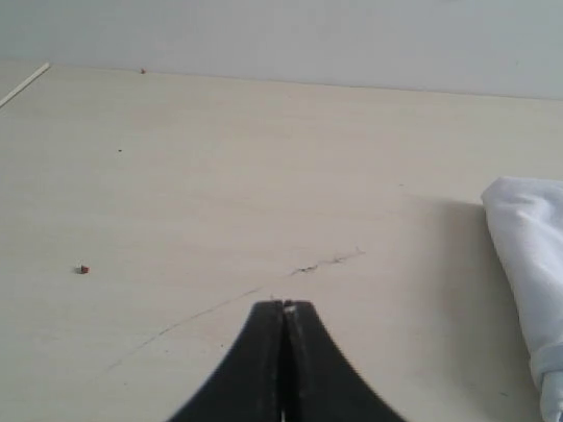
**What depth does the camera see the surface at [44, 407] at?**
289 mm

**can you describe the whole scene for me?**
it's a mostly bare, pale tan surface with a plain light grey area behind it. there's something white and soft-looking at the right edge, a thin pale strip at the top left, and a few little dark specks. a dark pointed gripper pokes in from the bottom.

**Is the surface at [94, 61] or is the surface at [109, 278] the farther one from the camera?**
the surface at [94, 61]

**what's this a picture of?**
a nearly empty light-coloured surface seen from above a dark gripper, with something white off to one side.

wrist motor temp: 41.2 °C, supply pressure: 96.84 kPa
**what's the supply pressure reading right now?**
96.84 kPa

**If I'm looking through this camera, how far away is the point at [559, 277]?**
339 mm

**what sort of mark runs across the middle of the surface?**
a thin, uneven diagonal line

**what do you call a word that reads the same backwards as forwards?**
it's called a palindrome, like "level".

